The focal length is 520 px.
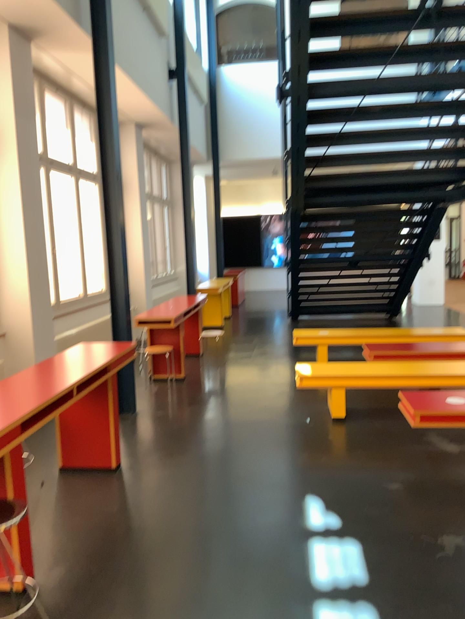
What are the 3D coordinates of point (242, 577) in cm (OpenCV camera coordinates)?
(5, 139, 260)

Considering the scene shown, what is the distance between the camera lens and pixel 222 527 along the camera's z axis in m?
3.05

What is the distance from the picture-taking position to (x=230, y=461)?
3.96 m

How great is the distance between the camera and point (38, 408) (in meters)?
2.68

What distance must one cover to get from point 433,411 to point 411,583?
68.8 inches

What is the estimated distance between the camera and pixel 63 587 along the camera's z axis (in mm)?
2566

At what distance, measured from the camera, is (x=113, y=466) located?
392 cm

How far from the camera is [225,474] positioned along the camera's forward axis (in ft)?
12.3

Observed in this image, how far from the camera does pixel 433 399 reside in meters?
4.09

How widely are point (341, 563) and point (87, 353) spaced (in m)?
2.09

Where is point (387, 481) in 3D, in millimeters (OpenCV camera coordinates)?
(1078, 1235, 3562)

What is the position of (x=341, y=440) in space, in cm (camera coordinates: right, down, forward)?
(91, 114, 428)

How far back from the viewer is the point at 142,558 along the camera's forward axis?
277 centimetres

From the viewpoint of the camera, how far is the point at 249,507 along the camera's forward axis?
3.26 m

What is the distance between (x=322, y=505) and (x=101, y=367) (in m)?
1.70

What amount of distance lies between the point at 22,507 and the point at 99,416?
4.28ft
